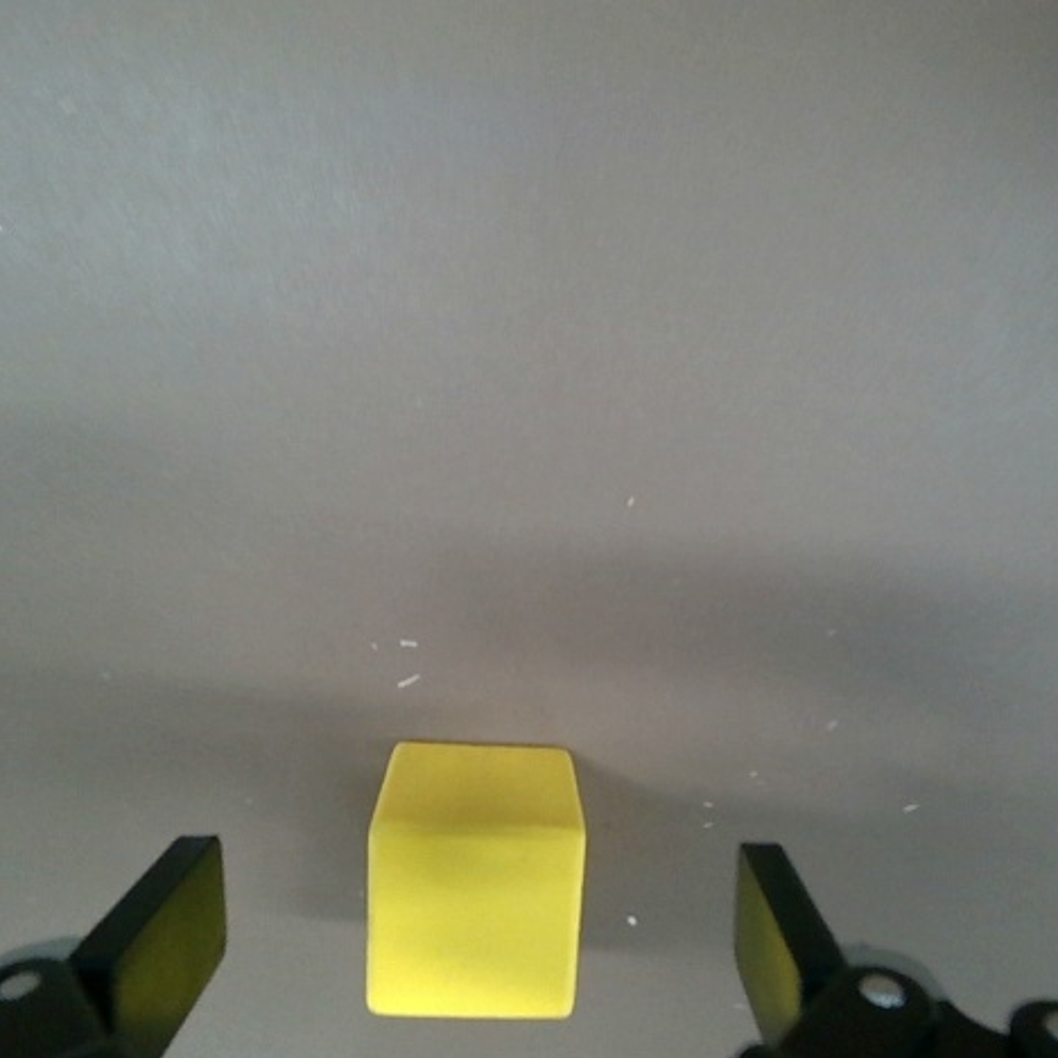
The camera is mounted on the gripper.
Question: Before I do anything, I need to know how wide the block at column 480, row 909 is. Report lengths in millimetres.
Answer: 49 millimetres.

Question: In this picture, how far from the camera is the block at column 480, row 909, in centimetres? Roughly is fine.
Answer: 20 centimetres.

